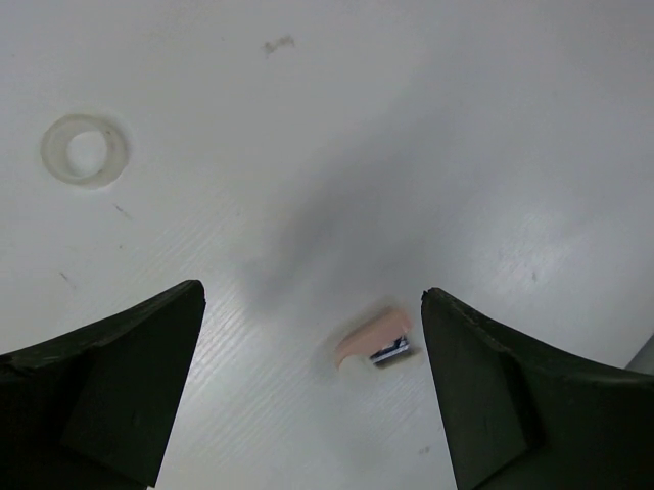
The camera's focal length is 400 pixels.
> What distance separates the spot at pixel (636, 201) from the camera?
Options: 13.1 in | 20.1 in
13.1 in
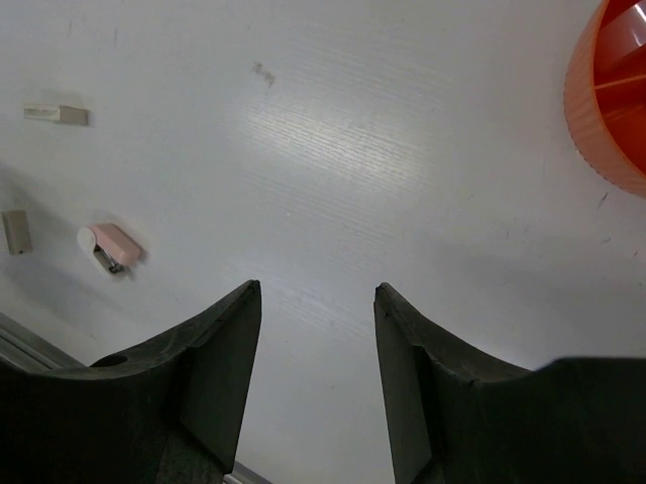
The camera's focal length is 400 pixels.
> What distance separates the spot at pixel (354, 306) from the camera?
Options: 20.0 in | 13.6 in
13.6 in
